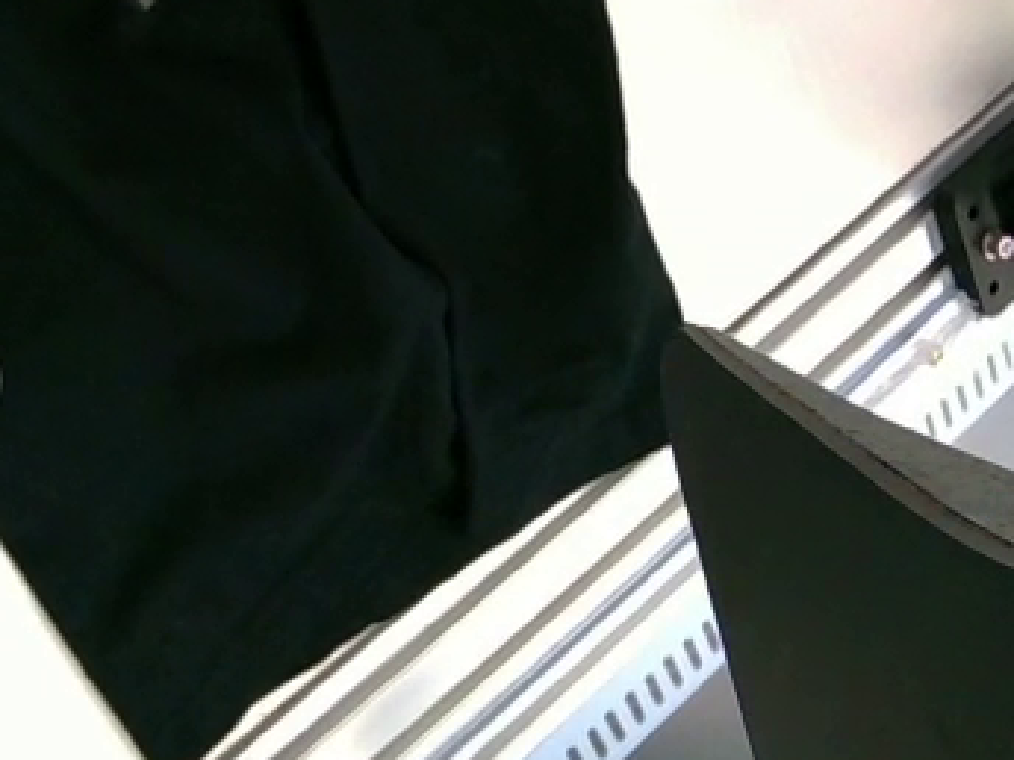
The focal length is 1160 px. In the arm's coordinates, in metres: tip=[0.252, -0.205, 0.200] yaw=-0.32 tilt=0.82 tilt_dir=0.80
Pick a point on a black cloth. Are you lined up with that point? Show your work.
Black cloth: pixel (293, 240)
Spot straight below the gripper: (51, 176)
Error right in the image ≈ 0.067 m
Error up in the image ≈ -0.021 m
Image right, in the arm's axes = (cos(yaw), sin(yaw)) = (cos(-0.32), sin(-0.32)) = (0.949, -0.315)
Image up, in the arm's axes = (-sin(yaw), cos(yaw)) = (0.315, 0.949)
Move = error right * image right + error up * image up = 0.067 * (0.949, -0.315) + (-0.021) * (0.315, 0.949) = (0.057, -0.041) m
Target = tip + move = (0.252, -0.205) + (0.057, -0.041) = (0.309, -0.246) m
Length of the move = sqrt(0.057^2 + (-0.041)^2) = 0.070 m
Lined up (within 0.02 m)? 0.070 >= 0.02, so no
